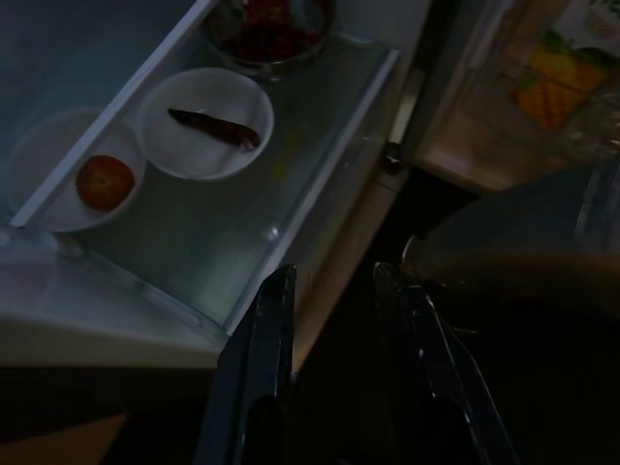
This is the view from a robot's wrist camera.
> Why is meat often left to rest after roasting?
Resting helps the meat keep its juices when it is cut.
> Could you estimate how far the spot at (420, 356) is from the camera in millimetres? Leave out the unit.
74
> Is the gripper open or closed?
The gripper is open.
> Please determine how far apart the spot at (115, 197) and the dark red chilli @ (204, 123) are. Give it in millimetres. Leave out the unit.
124
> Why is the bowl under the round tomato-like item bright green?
It isn't green; it's white.
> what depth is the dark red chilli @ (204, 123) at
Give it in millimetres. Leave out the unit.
440
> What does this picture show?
A dim view into an open fridge, with white bowls holding a round red-orange item and a dark red chilli-like item on a glass shelf, and a dark two-fingered gripper in front.
